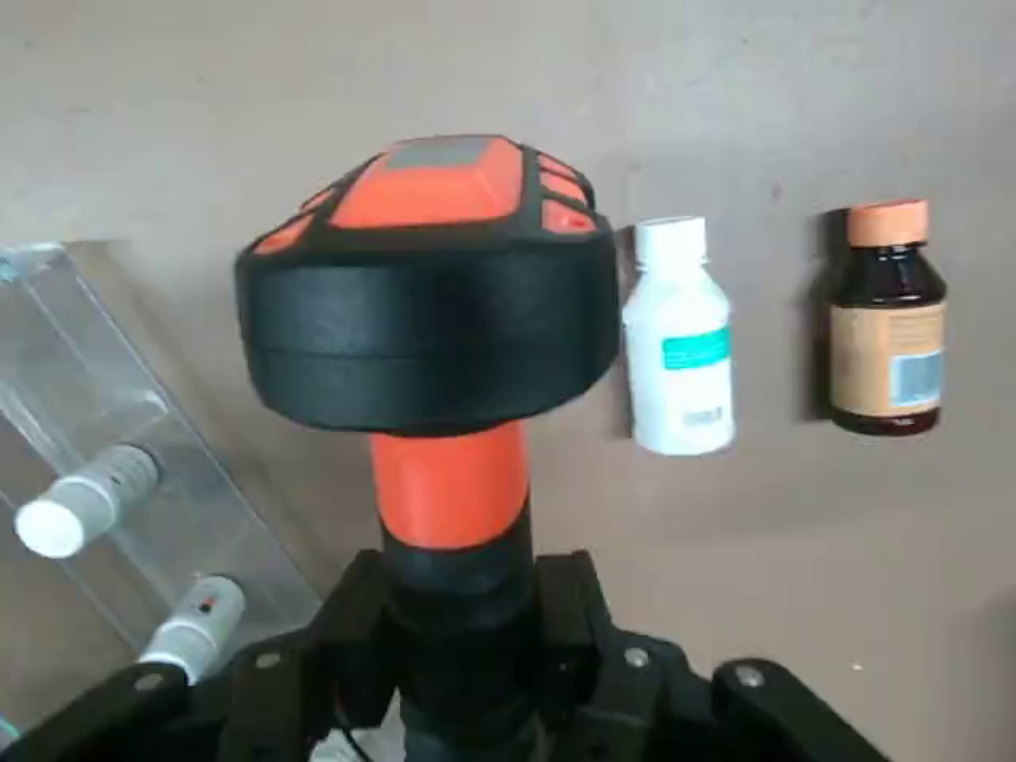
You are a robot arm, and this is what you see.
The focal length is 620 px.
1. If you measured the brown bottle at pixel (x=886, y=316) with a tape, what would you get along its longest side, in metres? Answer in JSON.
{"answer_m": 0.099}
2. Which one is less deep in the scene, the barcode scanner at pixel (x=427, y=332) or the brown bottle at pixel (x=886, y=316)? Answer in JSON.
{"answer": "barcode scanner"}
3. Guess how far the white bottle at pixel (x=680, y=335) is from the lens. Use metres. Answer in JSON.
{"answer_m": 0.253}
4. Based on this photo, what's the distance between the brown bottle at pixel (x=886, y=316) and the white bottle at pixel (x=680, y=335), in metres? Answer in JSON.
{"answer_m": 0.088}
